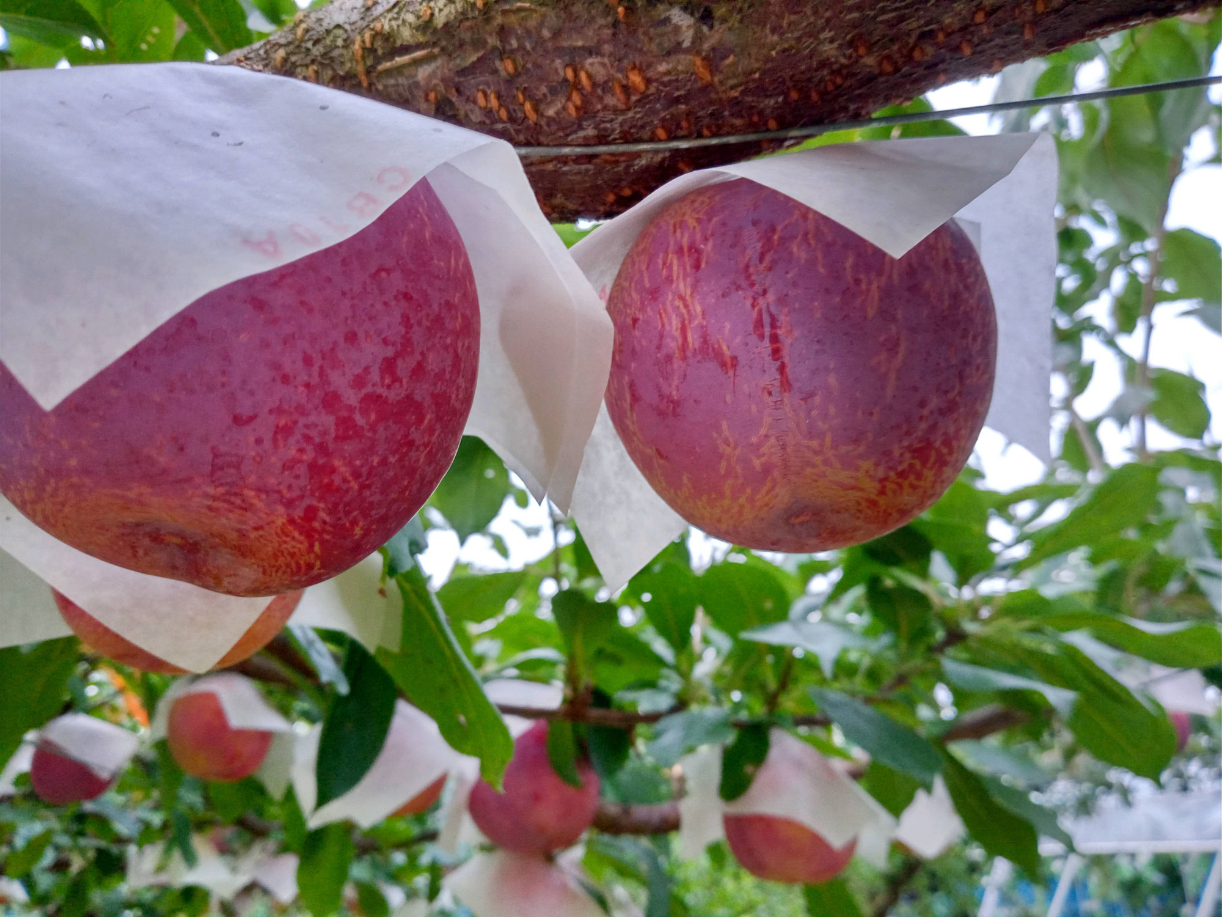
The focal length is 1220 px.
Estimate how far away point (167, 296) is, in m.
0.174
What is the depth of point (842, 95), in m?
0.228
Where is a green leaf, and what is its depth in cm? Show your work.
Location: (446, 680)
Endpoints: (395, 577), (497, 782)
Span in the image = √((497 - 395)² + (782 - 577)²) = 229 px
Real span ≈ 6.3 cm
Depth = focal length × real span / span in the image = 1220 × 6.3 / 229 = 33.6 cm
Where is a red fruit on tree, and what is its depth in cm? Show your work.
Location: (797, 369)
Endpoints: (610, 314), (984, 417)
Span in the image = √((984 - 610)² + (417 - 314)²) = 388 px
Real span ≈ 7.2 cm
Depth = focal length × real span / span in the image = 1220 × 7.2 / 388 = 22.6 cm
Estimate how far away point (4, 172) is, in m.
0.180
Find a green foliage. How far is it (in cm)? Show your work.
Location: (354, 724)
Endpoints: (324, 804), (373, 658)
Span in the image = √((373 - 324)² + (804 - 658)²) = 154 px
Real span ≈ 4.8 cm
Depth = focal length × real span / span in the image = 1220 × 4.8 / 154 = 38.0 cm
